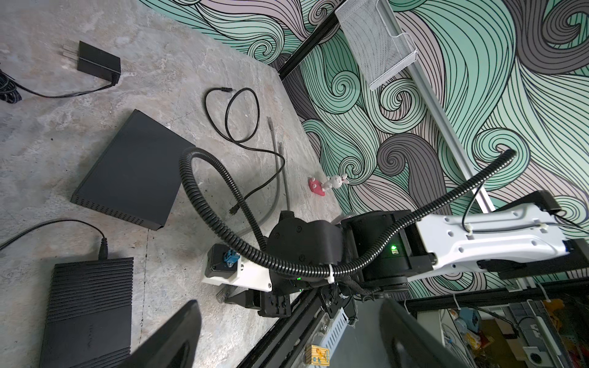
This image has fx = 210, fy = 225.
Prompt: To get the black power lead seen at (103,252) centred in the shot as soon as possible, should the camera turn left or right?
Response: left

Prompt: Cropping away the lower part of the picture bit by bit, which of the black power lead or the plug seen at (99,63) is the last to remain?
Response: the plug

Prompt: If you pan a magnifier upward starting at the photo's bottom edge, which of the black power lead or the plug does it pass over first?
Response: the black power lead

